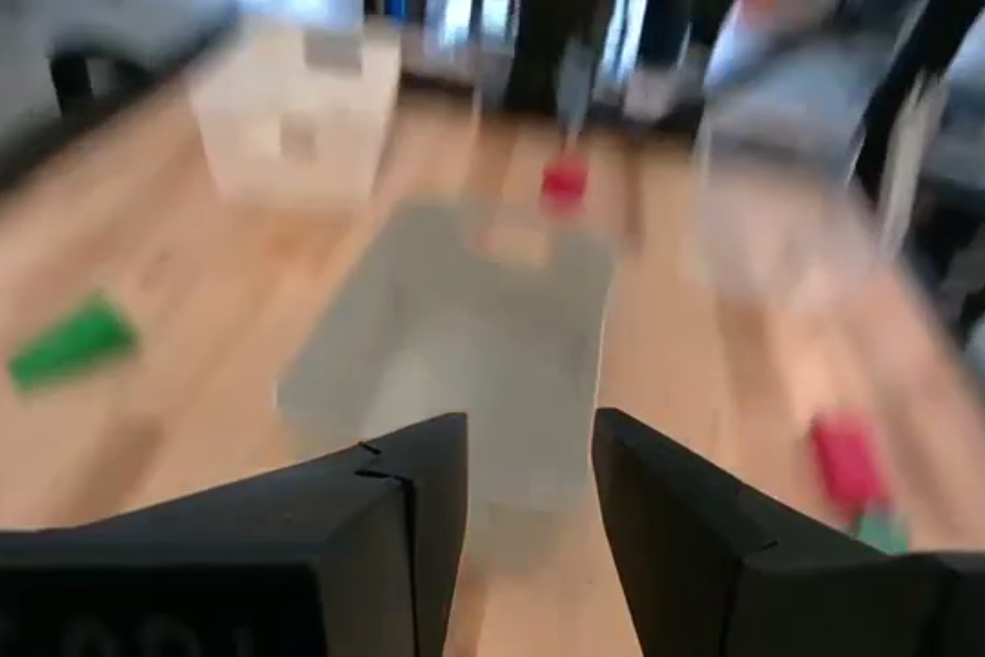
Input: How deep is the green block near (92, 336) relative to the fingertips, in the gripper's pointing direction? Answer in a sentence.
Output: The axial distance from the jaws to the green block near (92, 336) is 0.213 meters.
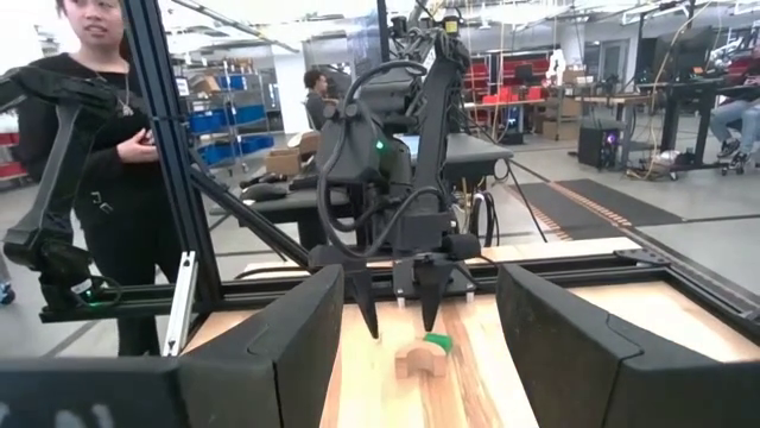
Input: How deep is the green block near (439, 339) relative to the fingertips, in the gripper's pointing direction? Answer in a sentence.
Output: The axial distance from the jaws to the green block near (439, 339) is 0.303 meters.
